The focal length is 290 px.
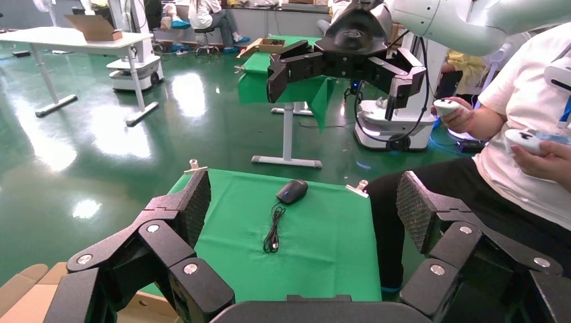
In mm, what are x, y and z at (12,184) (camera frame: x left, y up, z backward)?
(1896, -136, -2012)

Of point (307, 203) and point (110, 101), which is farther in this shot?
point (110, 101)

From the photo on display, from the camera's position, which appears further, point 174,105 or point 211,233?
point 174,105

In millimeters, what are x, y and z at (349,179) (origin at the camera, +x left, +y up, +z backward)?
(-470, -106, -2193)

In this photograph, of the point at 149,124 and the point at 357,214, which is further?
the point at 149,124

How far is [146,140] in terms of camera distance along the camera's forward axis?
2.580 metres

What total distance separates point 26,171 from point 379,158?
2.716 m

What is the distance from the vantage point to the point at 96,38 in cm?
272.5

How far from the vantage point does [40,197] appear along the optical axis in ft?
6.304

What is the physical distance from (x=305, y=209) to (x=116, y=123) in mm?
2640

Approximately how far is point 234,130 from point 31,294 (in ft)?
7.525

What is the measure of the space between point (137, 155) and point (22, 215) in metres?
0.823

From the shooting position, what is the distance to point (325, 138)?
2710 millimetres

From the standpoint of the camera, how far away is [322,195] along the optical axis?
0.943 m

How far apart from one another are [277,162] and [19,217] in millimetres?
1686

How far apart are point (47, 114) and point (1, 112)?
435mm

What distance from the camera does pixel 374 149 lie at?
2568 millimetres

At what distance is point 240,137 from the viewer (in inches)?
106.29

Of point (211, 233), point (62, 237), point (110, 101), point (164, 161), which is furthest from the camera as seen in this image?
point (110, 101)

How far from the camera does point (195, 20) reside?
183.16 inches

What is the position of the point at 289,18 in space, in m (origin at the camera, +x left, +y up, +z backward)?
(-0.062, 2.499, -4.967)

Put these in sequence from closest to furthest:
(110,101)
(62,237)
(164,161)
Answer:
(62,237) < (164,161) < (110,101)

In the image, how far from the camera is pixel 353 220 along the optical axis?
85.4 cm
